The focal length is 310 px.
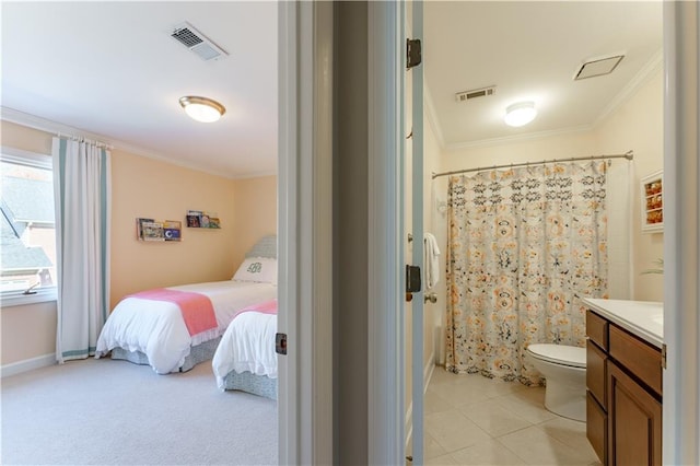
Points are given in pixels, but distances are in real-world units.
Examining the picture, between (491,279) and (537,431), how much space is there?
1194 mm

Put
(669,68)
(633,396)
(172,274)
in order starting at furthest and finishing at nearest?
(172,274), (633,396), (669,68)

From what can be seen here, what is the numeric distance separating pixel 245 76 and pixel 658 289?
3.14m

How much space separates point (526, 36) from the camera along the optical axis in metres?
1.72

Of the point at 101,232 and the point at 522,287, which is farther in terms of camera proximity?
the point at 101,232

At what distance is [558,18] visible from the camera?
158 centimetres

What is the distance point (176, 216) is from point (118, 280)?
106cm

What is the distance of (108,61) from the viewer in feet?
6.48

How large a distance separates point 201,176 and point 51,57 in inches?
106

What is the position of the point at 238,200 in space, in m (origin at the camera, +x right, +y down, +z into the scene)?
(-1.87, -0.54, 5.17)

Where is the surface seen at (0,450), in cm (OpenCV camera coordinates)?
(-201, 125, 176)

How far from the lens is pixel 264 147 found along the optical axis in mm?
3719

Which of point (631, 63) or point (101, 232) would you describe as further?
point (101, 232)

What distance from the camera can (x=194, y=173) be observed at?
4457 millimetres

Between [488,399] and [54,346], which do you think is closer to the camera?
[488,399]

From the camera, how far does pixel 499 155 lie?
3.18 m

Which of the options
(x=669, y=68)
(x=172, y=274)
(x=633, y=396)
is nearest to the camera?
(x=669, y=68)

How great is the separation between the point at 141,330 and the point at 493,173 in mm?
3555

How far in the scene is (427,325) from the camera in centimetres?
274

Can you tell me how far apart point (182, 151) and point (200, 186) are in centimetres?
78

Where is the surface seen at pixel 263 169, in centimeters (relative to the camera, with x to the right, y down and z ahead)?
(-134, -99, 472)

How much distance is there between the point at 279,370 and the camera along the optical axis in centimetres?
81

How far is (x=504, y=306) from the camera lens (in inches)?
108
